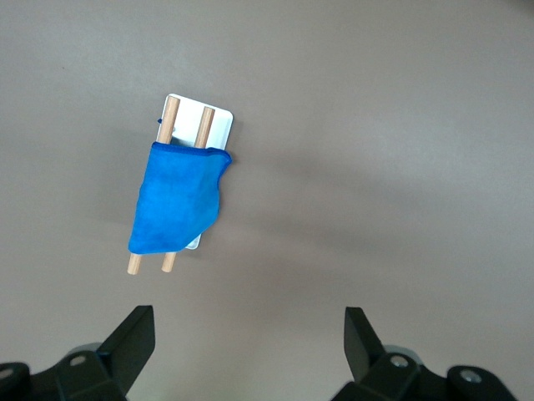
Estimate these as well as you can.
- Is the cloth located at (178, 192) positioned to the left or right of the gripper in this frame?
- Left.
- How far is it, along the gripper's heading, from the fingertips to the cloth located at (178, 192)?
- 10.4 in.
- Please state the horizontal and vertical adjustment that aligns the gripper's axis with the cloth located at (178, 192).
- Left 4.3 in and up 2.1 in.
